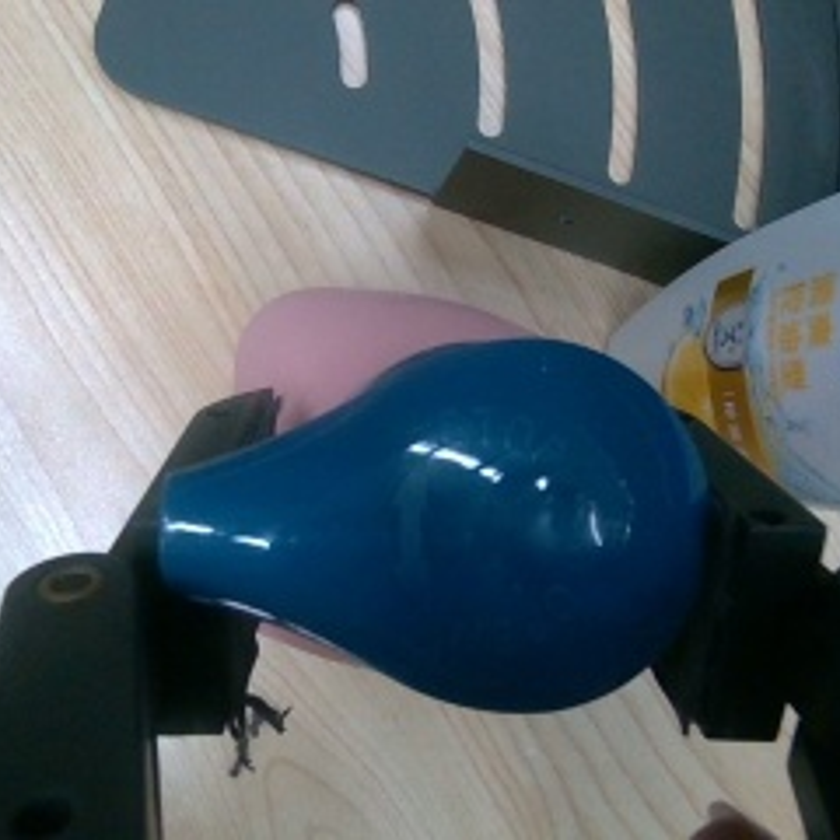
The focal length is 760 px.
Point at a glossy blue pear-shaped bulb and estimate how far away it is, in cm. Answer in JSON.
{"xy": [460, 530], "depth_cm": 7.5}
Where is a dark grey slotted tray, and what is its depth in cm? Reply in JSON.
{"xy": [232, 61], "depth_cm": 20.9}
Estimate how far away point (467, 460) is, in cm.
7.5
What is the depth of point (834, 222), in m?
0.133
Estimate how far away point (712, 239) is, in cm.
18.2
